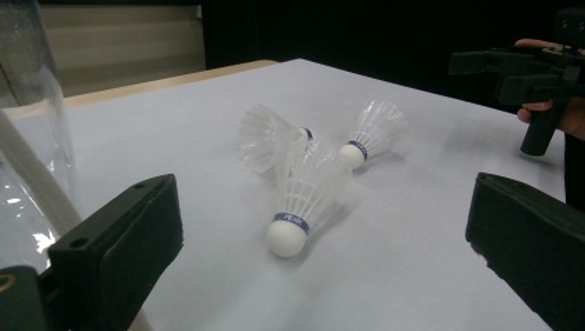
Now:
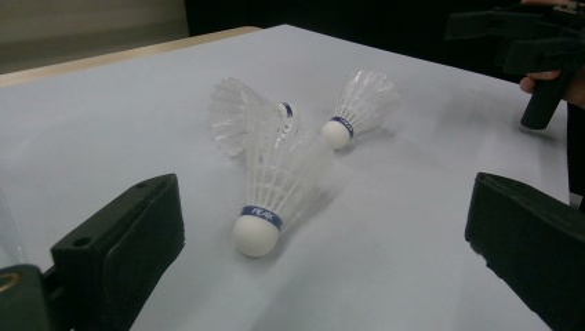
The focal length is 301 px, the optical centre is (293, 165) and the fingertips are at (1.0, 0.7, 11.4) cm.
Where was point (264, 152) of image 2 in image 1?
[293, 167]
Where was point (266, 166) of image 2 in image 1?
[296, 179]
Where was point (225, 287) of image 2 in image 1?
[260, 283]
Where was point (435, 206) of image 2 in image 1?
[443, 220]
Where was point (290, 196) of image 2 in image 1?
[315, 206]
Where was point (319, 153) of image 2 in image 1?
[340, 170]
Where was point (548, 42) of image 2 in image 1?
[537, 77]
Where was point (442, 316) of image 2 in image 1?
[452, 313]
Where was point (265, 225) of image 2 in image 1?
[295, 229]
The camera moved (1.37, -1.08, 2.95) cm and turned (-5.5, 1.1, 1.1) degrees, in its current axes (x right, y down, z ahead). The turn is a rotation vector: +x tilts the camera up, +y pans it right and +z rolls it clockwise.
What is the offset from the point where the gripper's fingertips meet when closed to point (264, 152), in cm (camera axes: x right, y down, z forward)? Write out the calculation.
Same point in image 1: (293, 167)
Lens distortion: small
Without the rotation = (293, 167) rotated by (5.5, -1.1, -1.1) degrees = (287, 138)
Parallax in x = 287 - 264 = 23 px
Pixels from centre = 287 - 293 = -6 px
Depth = (focal length × move right - pixels from centre × move ahead) / parallax = (301 × 1.37 - (-6) × 2.95) / 23 = (412.37 - (-17.7)) / 23 = 430.07 / 23 = 18.7 cm
Right of the camera = (x - centre x) × depth / focal length = (264 - 293) × 18.7 / 301 = -1.8 cm
Down from the camera = (y - centre y) × depth / focal length = (152 - 165) × 18.7 / 301 = -0.8 cm
From the fingertips = (right, down, depth) - fingertips = (-1.8, -0.8, 18.7) - (1.0, 0.7, 11.4) = (-2.8, -1.5, 7.3) cm
Between the fingers? no
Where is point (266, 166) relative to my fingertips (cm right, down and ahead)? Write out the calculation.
Same point in image 1: (296, 179)
Lens distortion: small
Without the rotation = (296, 179) rotated by (5.5, -1.1, -1.1) degrees = (290, 150)
Parallax in x = 290 - 266 = 24 px
Pixels from centre = 290 - 293 = -3 px
Depth = (focal length × move right - pixels from centre × move ahead) / parallax = (301 × 1.37 - (-3) × 2.95) / 24 = (412.37 - (-8.85)) / 24 = 421.22 / 24 = 17.6 cm
Right of the camera = (x - centre x) × depth / focal length = (266 - 293) × 17.6 / 301 = -1.6 cm
Down from the camera = (y - centre y) × depth / focal length = (166 - 165) × 17.6 / 301 = 0.1 cm
From the fingertips = (right, down, depth) - fingertips = (-1.6, 0.1, 17.6) - (1.0, 0.7, 11.4) = (-2.6, -0.6, 6.2) cm
Between the fingers? no
